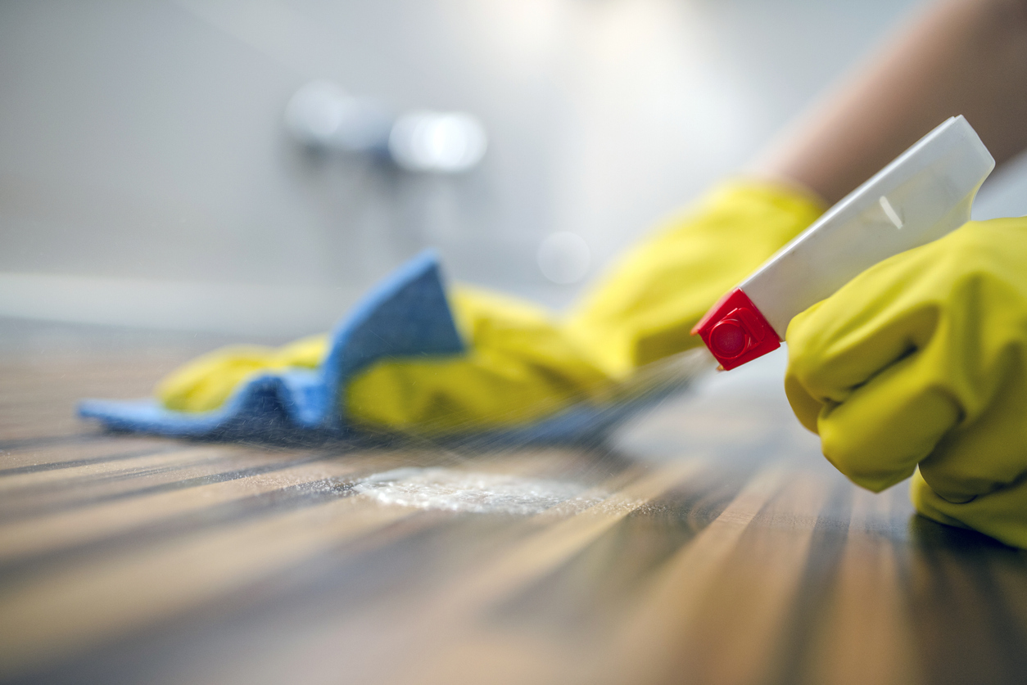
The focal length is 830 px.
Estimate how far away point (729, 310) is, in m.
0.237
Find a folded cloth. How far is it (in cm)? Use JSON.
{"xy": [349, 353], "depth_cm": 33.2}
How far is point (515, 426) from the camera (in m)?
0.356
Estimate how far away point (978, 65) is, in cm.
41.1
